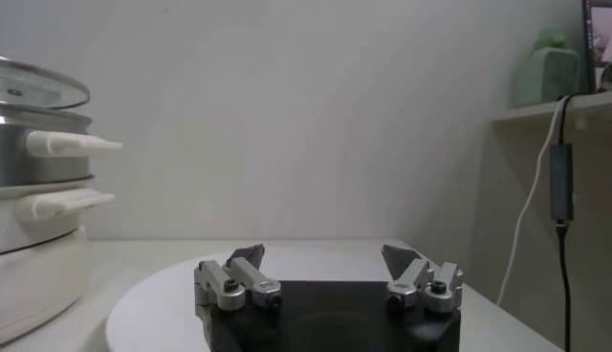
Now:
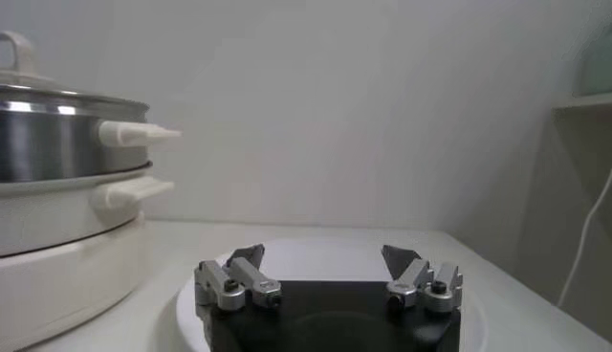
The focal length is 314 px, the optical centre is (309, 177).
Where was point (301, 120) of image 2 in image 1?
[256, 134]
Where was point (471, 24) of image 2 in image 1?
[414, 44]
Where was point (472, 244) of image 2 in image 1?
[427, 250]
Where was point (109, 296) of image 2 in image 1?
[36, 313]
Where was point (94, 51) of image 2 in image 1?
[40, 66]
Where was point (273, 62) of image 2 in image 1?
[228, 78]
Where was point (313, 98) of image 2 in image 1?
[267, 112]
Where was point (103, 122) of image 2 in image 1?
[32, 132]
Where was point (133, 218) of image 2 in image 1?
[69, 232]
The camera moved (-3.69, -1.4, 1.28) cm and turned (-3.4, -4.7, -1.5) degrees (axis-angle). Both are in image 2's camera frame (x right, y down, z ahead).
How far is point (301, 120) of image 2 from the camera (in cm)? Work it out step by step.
Same point in image 1: (256, 134)
Lens distortion: small
With the camera's turn undone = (256, 134) rotated by (3.4, 4.7, 1.5) degrees = (283, 114)
Shift in x = 283 - 301 = -18 px
Pixels from centre = 283 - 309 = -26 px
Depth = (focal length * move right - pixels from centre * move ahead) / shift = (314 * (-3.69) - (-26) * 1.28) / (-18) = (-1158.66 - (-33.28)) / (-18) = -1125.38 / (-18) = 62.5 cm
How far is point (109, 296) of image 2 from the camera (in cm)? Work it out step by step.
Same point in image 1: (36, 313)
Lens distortion: small
With the camera's turn undone = (36, 313) rotated by (3.4, 4.7, 1.5) degrees = (81, 277)
Shift in x = 81 - 109 = -28 px
Pixels from centre = 81 - 309 = -228 px
Depth = (focal length * move right - pixels from centre * move ahead) / shift = (314 * (-3.69) - (-228) * 1.28) / (-28) = (-1158.66 - (-291.84)) / (-28) = -866.82 / (-28) = 31.0 cm
